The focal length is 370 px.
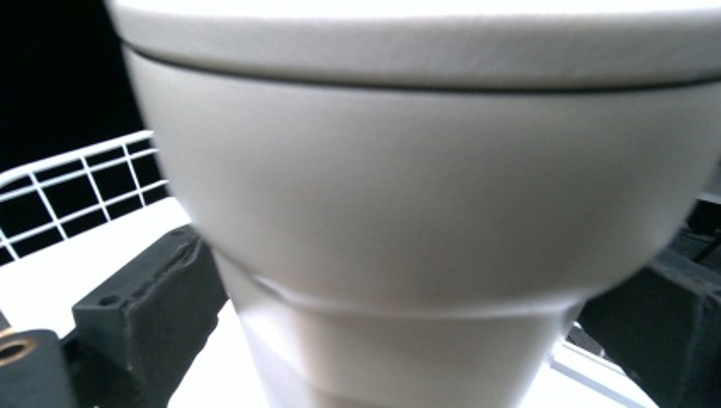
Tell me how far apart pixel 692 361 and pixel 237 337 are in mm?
170

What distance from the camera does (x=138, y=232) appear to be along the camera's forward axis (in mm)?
239

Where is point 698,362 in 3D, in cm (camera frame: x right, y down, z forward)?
(5.6, 2.7, 6.1)

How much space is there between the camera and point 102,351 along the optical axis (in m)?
0.059

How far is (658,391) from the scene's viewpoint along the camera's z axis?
6.7 cm

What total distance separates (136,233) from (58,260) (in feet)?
0.138

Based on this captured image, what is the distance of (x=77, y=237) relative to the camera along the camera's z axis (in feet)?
0.772

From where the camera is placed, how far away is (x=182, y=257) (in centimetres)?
7.4

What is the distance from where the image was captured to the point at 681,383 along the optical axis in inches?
2.49

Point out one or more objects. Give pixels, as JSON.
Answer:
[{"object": "cup", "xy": [425, 230]}]

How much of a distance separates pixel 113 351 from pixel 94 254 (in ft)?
0.664

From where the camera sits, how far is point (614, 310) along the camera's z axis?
0.075 m

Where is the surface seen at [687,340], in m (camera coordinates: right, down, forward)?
(0.055, 0.023, 0.062)

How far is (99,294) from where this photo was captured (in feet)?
0.199
